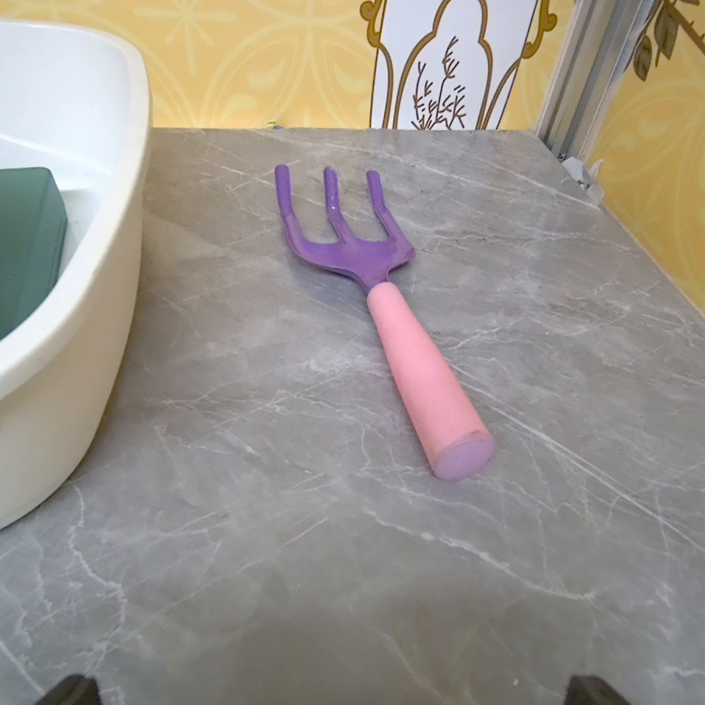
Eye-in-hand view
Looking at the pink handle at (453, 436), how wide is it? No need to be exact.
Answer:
2 centimetres
